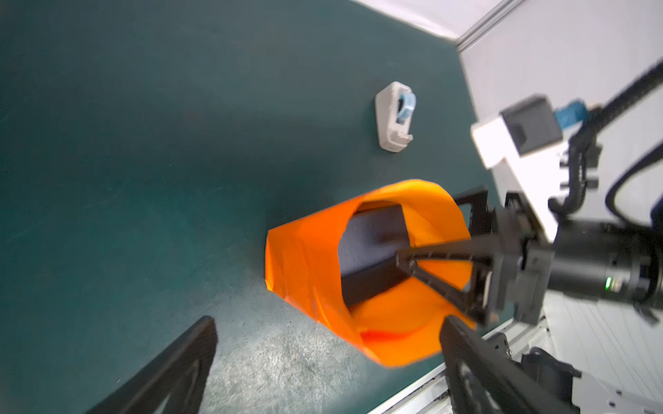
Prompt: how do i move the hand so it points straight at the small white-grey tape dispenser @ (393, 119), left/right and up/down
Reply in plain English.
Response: Move 12.2cm right and 2.1cm up.

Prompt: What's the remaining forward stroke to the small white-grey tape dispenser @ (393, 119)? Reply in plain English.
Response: Estimated 39.3cm.

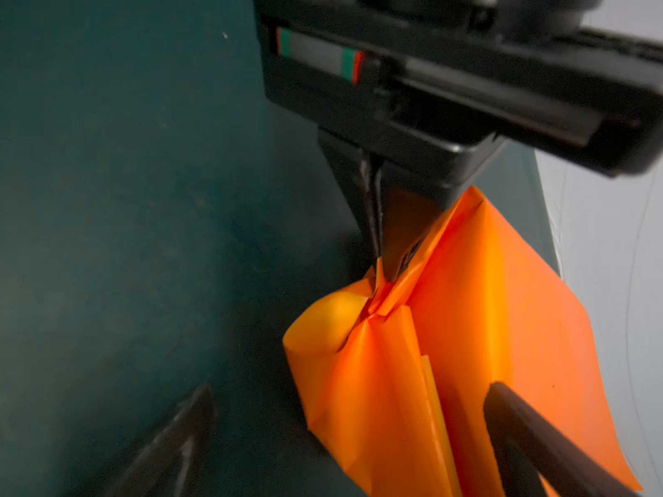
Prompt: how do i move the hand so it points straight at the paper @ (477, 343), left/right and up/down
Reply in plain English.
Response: Move 5.5cm right and 0.5cm up.

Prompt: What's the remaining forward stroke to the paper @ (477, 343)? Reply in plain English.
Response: Estimated 2.1cm.

